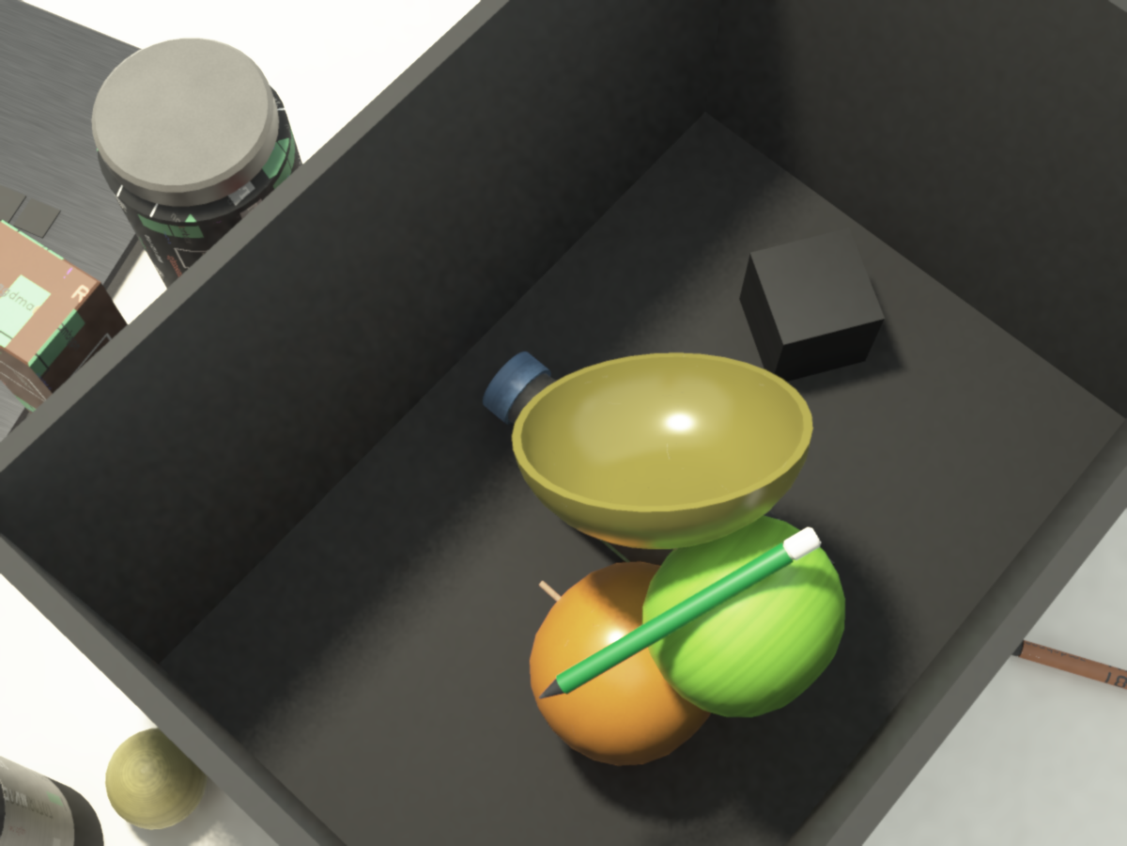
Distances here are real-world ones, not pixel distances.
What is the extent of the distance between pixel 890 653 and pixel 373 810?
0.744 feet

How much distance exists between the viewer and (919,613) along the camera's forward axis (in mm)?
642

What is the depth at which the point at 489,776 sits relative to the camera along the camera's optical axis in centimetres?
61.7

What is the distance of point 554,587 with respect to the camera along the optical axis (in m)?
0.647

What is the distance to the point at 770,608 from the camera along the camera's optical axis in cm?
49.0

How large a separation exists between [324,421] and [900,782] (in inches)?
11.55

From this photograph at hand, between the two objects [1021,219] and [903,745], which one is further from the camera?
[1021,219]

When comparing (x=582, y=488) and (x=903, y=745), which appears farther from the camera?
(x=582, y=488)

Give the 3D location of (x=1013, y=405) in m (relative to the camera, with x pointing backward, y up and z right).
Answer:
(-0.676, 0.008, 0.204)

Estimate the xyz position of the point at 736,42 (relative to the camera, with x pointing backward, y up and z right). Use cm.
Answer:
(-66.9, 17.0, 7.8)

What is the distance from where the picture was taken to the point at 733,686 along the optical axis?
0.496 m

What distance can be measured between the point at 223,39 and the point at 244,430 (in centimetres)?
28.8

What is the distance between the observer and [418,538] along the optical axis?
2.149 feet

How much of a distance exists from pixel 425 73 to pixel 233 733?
0.968ft

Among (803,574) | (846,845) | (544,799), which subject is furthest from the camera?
(544,799)

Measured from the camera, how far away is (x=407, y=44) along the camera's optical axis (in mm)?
753

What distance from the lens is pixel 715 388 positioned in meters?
0.552
